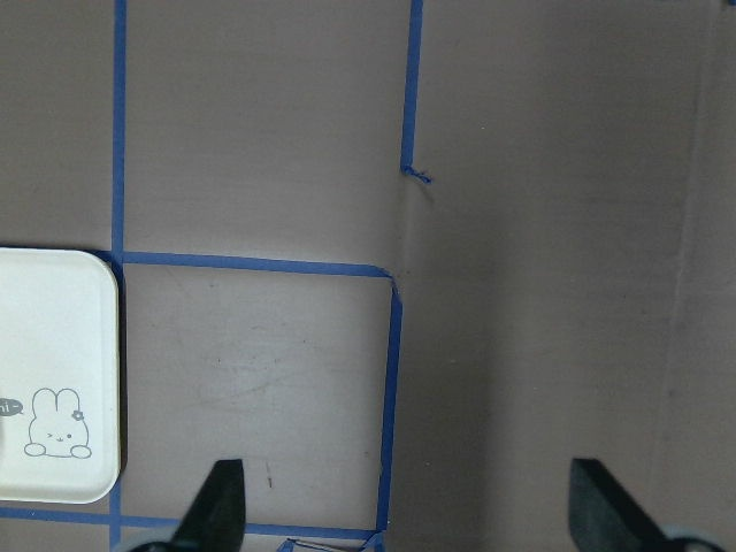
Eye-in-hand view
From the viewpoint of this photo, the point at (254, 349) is 464mm away.
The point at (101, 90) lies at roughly 441mm from the camera.
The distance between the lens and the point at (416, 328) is 462mm.
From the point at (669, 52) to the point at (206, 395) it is 487mm.
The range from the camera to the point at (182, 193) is 450mm.
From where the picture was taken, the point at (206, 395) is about 469mm away.
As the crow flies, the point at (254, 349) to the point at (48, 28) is 314mm.
